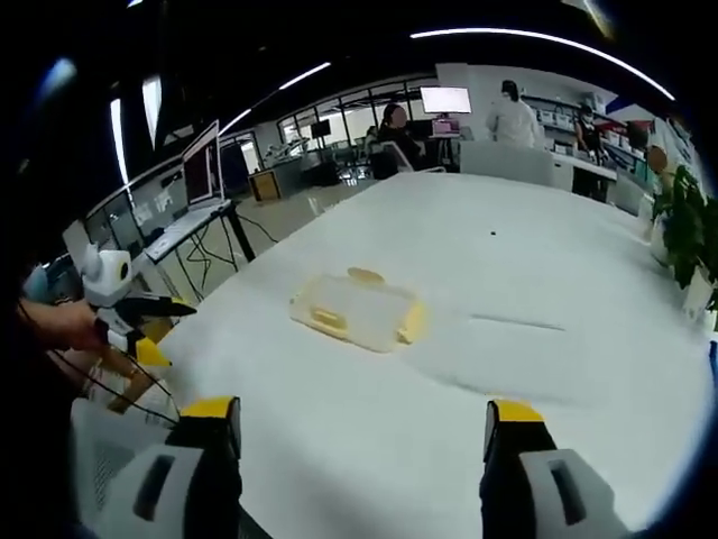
Report the depth value at the surface at [361, 179]. In cm, please. Roughly is fine. Return JSON.

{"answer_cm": 458}

Could you check if the surface at [481, 121] is closer to the camera than 210 cm? Return JSON.

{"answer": false}

If you stretched a string from the surface at [465, 212] straight to the surface at [463, 353], how long would it be in cm? Roughly is fine. Return JSON.

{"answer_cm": 43}

Between the surface at [275, 398] and the surface at [327, 438], which is nearer the lens? Return JSON.

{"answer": "surface at [327, 438]"}

checking depth order, the surface at [463, 353] or the surface at [465, 212] nearer the camera? Return JSON.

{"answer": "surface at [463, 353]"}

Compute the depth of the surface at [209, 162] in camera coordinates. In cm, please. Roughly is fine. Return JSON.

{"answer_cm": 49}

